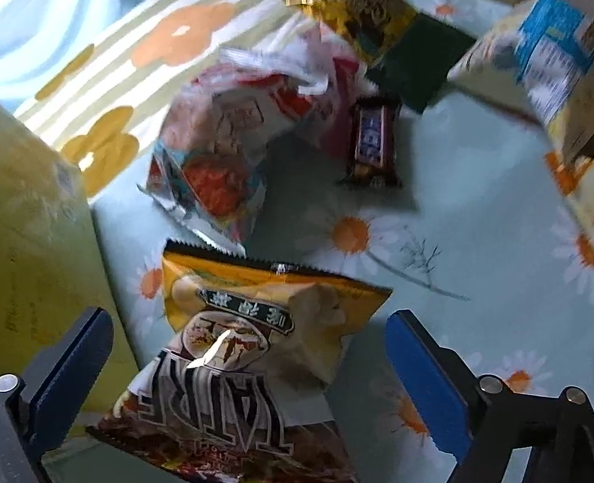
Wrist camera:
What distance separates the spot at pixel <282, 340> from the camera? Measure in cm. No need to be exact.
12 cm
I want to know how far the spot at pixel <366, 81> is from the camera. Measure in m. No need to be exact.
0.23 m
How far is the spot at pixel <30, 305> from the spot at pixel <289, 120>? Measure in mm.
167 mm
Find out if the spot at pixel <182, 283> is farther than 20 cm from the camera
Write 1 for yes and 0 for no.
0
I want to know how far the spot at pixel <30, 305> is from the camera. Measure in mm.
125 mm
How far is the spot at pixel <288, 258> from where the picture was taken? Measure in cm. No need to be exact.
20 cm
